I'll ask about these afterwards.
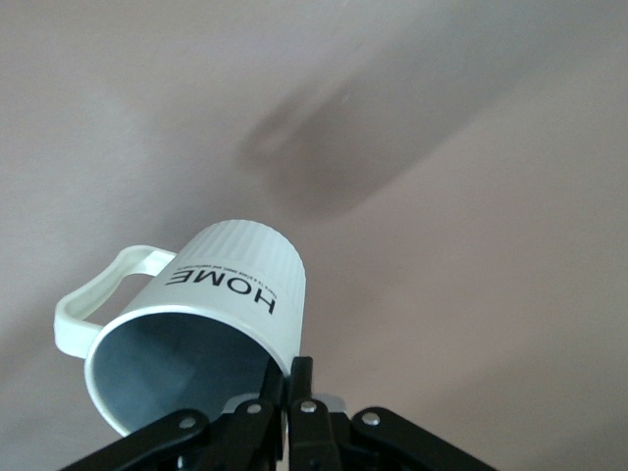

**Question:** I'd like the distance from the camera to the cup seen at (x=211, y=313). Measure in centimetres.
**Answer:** 13.2

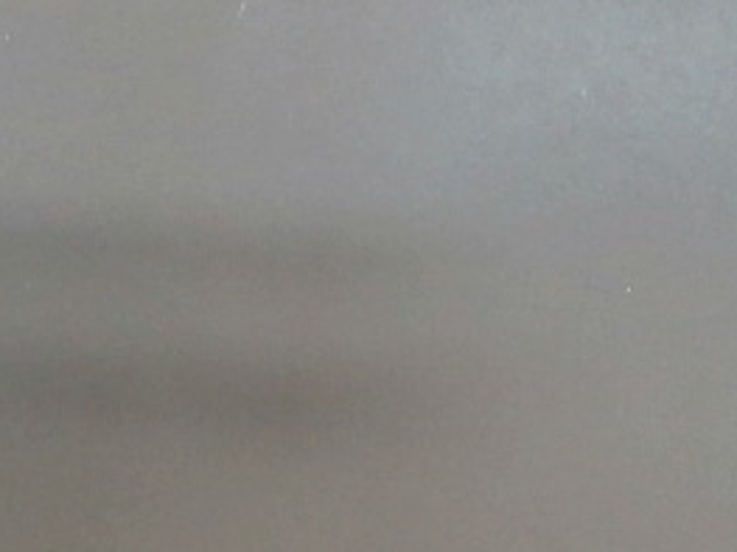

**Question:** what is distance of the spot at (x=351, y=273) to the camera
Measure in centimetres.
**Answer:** 61.0

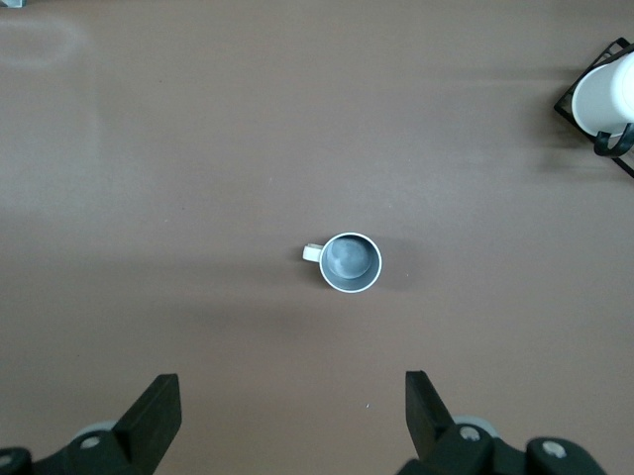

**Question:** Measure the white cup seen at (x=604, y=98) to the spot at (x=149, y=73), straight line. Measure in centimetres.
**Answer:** 64.8

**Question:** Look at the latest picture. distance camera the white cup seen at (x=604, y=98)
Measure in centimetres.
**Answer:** 45.4

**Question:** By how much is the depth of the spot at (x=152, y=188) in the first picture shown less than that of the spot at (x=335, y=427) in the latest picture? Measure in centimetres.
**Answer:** 32.1

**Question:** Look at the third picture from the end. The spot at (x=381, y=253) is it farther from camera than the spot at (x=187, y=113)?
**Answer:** Yes.

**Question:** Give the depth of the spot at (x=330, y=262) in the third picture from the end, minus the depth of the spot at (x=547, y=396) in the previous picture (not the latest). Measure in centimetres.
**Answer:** -27.1

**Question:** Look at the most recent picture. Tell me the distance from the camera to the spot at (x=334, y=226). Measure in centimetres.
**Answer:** 61.0

